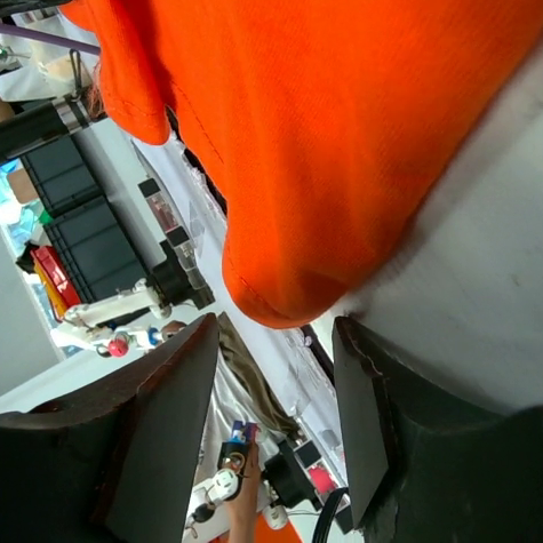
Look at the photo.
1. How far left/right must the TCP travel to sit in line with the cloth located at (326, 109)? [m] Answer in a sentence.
Laterally, the cloth located at (326, 109) lies away from the gripper tips by 0.011m right.
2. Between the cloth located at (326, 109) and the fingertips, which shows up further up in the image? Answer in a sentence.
The cloth located at (326, 109) is further up in the image.
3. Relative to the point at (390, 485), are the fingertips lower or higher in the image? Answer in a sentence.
In the image, the fingertips appear higher than the point at (390, 485).
